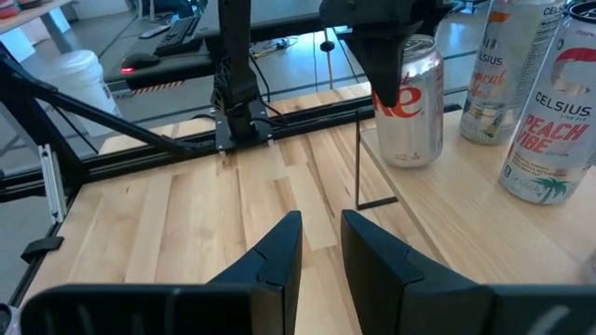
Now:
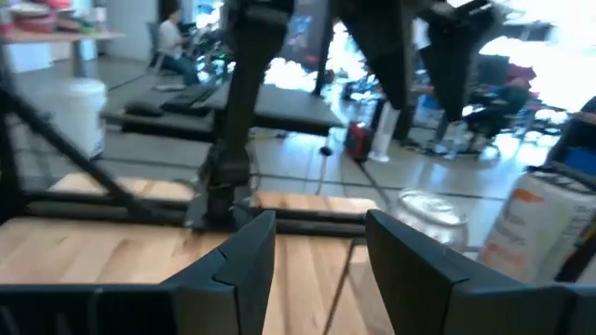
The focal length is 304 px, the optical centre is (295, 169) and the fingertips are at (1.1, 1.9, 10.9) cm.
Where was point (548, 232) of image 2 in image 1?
[520, 44]
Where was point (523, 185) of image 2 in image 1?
[495, 7]
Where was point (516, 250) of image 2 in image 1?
[496, 71]
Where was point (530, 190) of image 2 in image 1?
[500, 9]
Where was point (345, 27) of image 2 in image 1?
out of view
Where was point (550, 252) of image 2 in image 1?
[527, 62]
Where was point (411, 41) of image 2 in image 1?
out of view
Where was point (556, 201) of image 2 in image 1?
[525, 12]
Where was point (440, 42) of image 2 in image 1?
out of view
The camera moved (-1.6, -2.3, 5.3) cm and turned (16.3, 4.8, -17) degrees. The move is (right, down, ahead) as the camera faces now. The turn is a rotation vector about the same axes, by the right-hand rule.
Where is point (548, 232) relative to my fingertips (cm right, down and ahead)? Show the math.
Same point in image 1: (520, 44)
Lens distortion: small
Corrected for the turn = (520, 44) rotated by (-16.3, -4.8, 17) degrees = (487, 199)
Disparity in x = 487 - 548 = -61 px
Pixels from centre = 487 - 295 = 192 px
Depth = (focal length · move right - pixels from centre · move ahead) / disparity = (304 · (-1.6) - 192 · 5.3) / (-61) = (-486.4 - 1017.6) / (-61) = -1504 / (-61) = 24.7 cm
Right of the camera ≈ 20.7 cm
Down from the camera ≈ 5.2 cm
Offset = (right, down, depth) - fingertips = (20.7, 5.2, 24.7) - (1.1, 1.9, 10.9) = (19.6, 3.3, 13.8) cm
Between the fingers? no
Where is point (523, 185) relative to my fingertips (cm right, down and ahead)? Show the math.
Same point in image 1: (495, 7)
Lens distortion: small
Corrected for the turn = (495, 7) rotated by (-16.3, -4.8, 17) degrees = (469, 162)
Disparity in x = 469 - 523 = -54 px
Pixels from centre = 469 - 295 = 174 px
Depth = (focal length · move right - pixels from centre · move ahead) / disparity = (304 · (-1.6) - 174 · 5.3) / (-54) = (-486.4 - 922.2) / (-54) = -1408.6 / (-54) = 26.1 cm
Right of the camera ≈ 19.8 cm
Down from the camera ≈ 1.4 cm
Offset = (right, down, depth) - fingertips = (19.8, 1.4, 26.1) - (1.1, 1.9, 10.9) = (18.7, -0.5, 15.2) cm
Between the fingers? no
